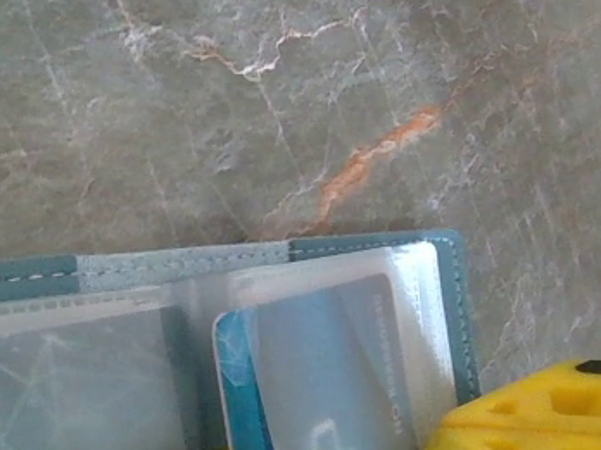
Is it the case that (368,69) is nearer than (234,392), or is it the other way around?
(234,392)

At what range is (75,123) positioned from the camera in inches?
3.91

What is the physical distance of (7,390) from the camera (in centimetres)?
8.7

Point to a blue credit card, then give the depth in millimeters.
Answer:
(246, 387), 98 millimeters

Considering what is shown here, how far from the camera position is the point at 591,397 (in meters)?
0.14

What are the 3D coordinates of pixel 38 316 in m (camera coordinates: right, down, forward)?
(-0.036, 0.013, 0.092)

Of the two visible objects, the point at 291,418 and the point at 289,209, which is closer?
the point at 291,418

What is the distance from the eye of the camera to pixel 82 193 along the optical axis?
0.323 feet

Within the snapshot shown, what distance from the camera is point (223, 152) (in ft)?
0.40

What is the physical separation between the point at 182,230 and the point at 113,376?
26 millimetres

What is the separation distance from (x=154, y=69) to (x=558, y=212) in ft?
0.52

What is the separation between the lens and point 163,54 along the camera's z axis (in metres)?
0.11

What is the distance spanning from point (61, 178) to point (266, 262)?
0.139 ft

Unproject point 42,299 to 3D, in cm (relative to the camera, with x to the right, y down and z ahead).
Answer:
(-3.6, 1.0, 9.2)

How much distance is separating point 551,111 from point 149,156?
0.16 meters

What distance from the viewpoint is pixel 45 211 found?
3.70 inches

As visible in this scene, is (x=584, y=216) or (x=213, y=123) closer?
(x=213, y=123)

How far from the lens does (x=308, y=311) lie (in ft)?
0.38
